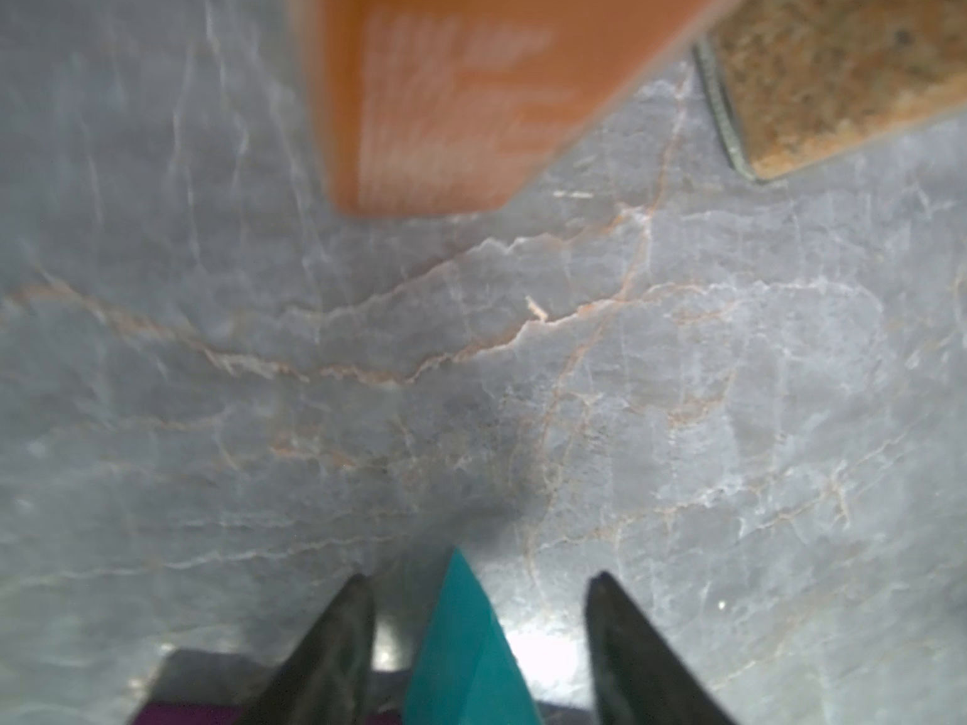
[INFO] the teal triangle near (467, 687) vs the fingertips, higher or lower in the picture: lower
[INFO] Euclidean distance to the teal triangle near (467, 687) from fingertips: 19 mm
